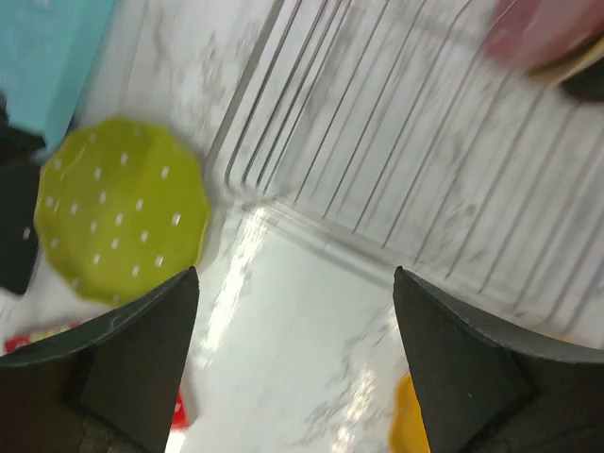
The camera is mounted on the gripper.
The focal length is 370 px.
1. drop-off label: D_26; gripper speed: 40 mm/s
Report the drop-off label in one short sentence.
The drop-off label is D_26.
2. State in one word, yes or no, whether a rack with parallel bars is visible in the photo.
Yes
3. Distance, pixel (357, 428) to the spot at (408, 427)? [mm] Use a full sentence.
The spot at (408, 427) lies at a distance from pixel (357, 428) of about 49 mm.
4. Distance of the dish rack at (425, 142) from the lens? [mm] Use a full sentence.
The camera is separated from the dish rack at (425, 142) by 344 mm.
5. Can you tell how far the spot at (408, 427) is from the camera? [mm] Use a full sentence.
From the lens, the spot at (408, 427) is about 337 mm away.
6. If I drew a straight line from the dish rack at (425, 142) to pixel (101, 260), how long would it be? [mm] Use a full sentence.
The vector from the dish rack at (425, 142) to pixel (101, 260) has a length of 352 mm.
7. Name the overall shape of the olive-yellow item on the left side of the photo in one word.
Round
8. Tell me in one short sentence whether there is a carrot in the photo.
No, there is no carrot in the photo.
